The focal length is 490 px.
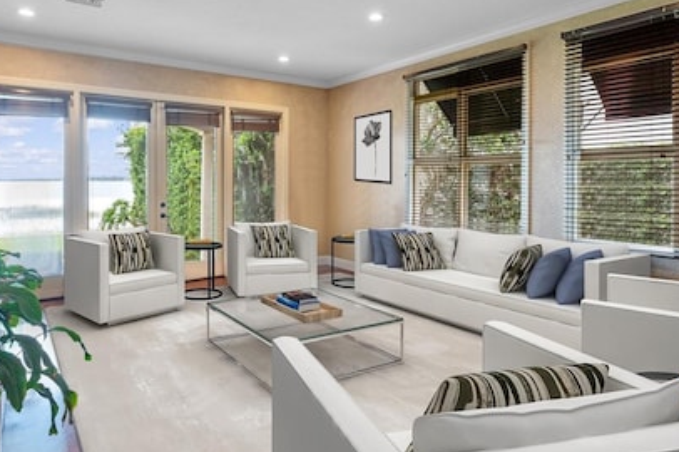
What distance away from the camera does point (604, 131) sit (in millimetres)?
3957

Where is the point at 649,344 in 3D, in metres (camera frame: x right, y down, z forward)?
(1.31, 0.49, 2.20)

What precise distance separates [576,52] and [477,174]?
57.3 inches

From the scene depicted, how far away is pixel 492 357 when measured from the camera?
197cm

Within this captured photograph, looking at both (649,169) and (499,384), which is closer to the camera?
(499,384)

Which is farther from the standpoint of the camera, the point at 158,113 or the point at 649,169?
the point at 158,113

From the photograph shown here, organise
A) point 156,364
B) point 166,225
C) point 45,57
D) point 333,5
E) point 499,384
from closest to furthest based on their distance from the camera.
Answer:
point 499,384, point 156,364, point 333,5, point 45,57, point 166,225

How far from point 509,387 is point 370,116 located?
5.32m

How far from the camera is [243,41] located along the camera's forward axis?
4.86 metres

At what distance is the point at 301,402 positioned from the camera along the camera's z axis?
139 cm

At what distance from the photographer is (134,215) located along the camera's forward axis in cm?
539

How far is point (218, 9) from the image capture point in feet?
13.0

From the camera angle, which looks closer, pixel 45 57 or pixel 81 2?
pixel 81 2

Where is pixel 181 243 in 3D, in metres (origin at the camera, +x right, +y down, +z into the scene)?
(-1.46, 0.15, 4.52)

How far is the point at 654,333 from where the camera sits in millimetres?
2175

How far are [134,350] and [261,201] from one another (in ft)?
10.4

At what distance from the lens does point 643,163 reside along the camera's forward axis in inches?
148

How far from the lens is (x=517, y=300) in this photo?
12.5 feet

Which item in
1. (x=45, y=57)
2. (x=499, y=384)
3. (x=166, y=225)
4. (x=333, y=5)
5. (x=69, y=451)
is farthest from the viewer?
(x=166, y=225)

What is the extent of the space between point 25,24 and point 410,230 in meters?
4.15

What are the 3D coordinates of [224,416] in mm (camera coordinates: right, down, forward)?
(-600, 974, 2642)

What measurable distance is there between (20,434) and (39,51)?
383 cm

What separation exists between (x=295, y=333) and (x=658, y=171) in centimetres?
287
